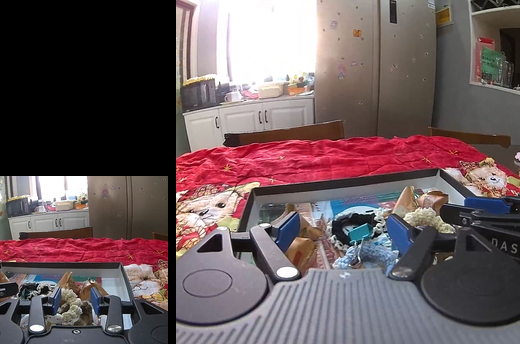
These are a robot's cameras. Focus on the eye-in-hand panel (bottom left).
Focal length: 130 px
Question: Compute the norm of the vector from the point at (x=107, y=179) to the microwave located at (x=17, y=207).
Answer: approximately 1.44 m

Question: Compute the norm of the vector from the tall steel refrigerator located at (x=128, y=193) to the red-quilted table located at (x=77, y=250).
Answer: approximately 1.04 m

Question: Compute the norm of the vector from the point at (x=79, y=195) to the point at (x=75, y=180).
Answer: approximately 0.40 m

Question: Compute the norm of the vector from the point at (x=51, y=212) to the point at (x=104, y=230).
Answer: approximately 0.85 m

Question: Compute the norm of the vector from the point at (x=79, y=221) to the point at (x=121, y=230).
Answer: approximately 0.63 m

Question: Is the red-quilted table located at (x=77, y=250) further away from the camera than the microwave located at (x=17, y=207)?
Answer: no

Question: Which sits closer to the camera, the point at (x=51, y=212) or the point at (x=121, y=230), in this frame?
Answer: the point at (x=121, y=230)

